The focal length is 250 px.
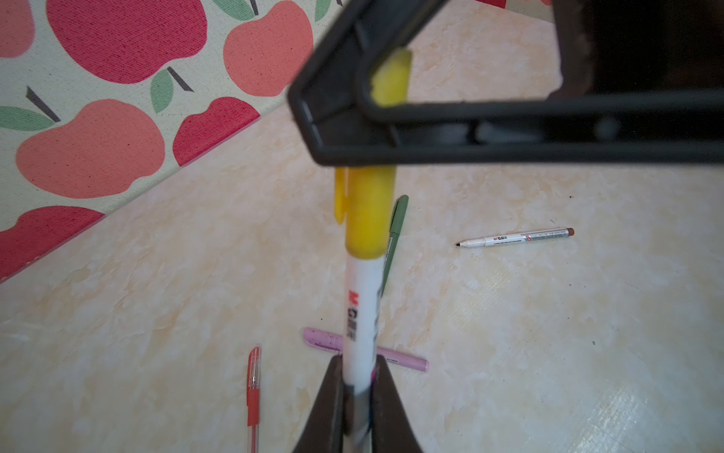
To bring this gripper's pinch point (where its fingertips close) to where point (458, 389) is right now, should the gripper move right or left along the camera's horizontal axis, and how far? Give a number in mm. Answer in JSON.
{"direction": "right", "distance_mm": 100}

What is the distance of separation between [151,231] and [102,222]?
11.2cm

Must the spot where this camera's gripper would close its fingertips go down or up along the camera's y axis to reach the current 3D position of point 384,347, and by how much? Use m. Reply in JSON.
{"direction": "down", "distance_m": 0.077}

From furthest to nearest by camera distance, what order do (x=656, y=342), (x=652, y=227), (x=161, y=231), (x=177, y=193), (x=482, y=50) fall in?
(x=482, y=50), (x=177, y=193), (x=161, y=231), (x=652, y=227), (x=656, y=342)

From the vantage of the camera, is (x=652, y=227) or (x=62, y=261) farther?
(x=62, y=261)

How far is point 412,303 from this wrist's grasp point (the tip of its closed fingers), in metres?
0.21

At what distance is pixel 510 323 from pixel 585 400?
0.255ft

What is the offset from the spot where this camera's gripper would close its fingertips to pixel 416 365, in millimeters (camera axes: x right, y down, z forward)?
(61, 86, 163)

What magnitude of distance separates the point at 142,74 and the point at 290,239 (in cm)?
34.5

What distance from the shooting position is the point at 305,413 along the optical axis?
25.8 cm

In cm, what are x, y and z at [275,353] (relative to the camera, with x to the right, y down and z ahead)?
(-9.3, 14.1, 29.1)

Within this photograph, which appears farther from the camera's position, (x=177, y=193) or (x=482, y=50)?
(x=482, y=50)

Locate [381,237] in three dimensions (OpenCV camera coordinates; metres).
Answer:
(0.006, 0.004, 0.064)

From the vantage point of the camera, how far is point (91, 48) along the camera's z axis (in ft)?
1.16

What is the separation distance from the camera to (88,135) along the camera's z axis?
400 millimetres

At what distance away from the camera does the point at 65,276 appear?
393 millimetres

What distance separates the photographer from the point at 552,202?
32.7 centimetres

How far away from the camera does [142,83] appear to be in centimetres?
40.5

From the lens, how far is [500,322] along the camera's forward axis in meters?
0.27

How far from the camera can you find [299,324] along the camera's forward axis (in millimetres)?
302

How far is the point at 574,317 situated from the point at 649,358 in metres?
0.06

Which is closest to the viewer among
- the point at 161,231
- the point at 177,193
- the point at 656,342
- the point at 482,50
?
the point at 656,342

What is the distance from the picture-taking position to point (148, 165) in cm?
47.4

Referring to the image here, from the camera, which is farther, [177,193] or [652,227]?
[177,193]

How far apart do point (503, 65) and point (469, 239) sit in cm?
35.7

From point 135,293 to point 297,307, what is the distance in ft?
0.80

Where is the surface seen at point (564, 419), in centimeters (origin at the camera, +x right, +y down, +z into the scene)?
(18.6, 16.5, 22.6)
